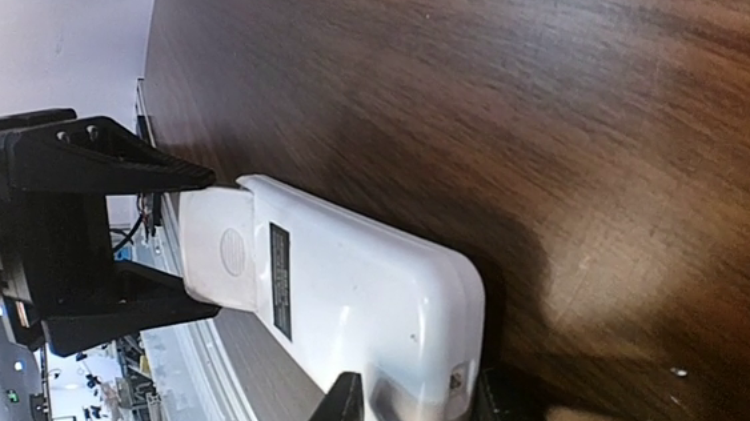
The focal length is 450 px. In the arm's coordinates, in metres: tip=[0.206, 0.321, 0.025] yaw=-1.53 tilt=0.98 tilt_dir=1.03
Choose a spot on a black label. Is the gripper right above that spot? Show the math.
Black label: at (279, 239)
Where the gripper would land: (418, 392)
Gap right in the image ≈ -0.058 m
Gap up in the image ≈ 0.030 m
Image right, in the arm's axes = (cos(yaw), sin(yaw)) = (cos(-1.53), sin(-1.53)) = (0.041, -0.999)
Image up, in the arm's axes = (-sin(yaw), cos(yaw)) = (0.999, 0.041)
Move = gap right × image right + gap up × image up = -0.058 × (0.041, -0.999) + 0.030 × (0.999, 0.041) = (0.028, 0.059) m
Goal = tip + move = (0.206, 0.321) + (0.028, 0.059) = (0.234, 0.380) m
Length of the move = √(0.028² + 0.059²) = 0.065 m
Lined up (within 0.02 m)? 0.065 ≥ 0.02, so no
